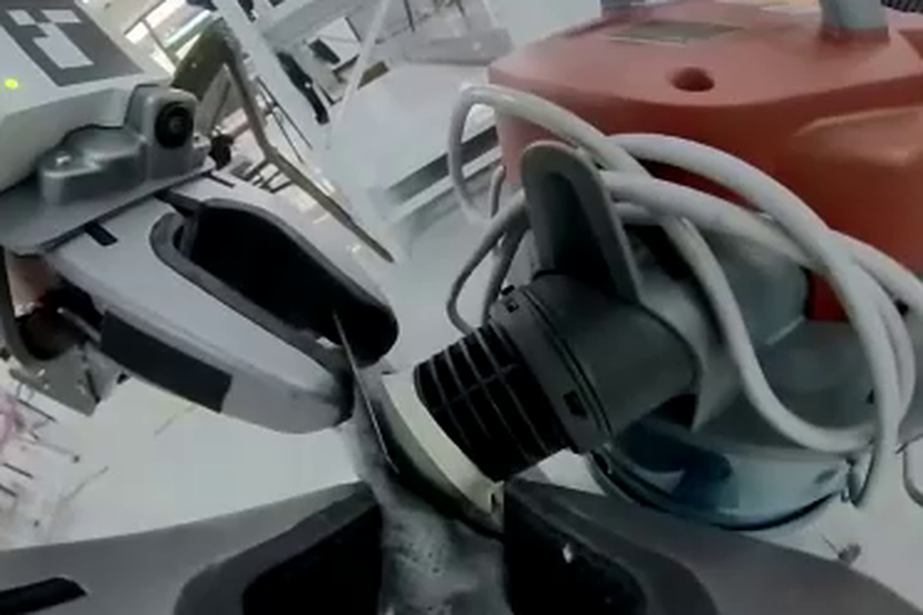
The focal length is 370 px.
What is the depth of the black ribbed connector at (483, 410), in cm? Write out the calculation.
Actual span ≈ 3.0 cm
Endpoints: (446, 433), (533, 381)
Span in pixels = √((533 − 446)² + (433 − 381)²) = 101 px
Depth = focal length × actual span ÷ span in pixels = 370 × 3.0 ÷ 101 = 11.0 cm
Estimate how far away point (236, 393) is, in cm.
9.0
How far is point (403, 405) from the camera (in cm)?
10.7
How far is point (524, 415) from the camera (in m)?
0.10
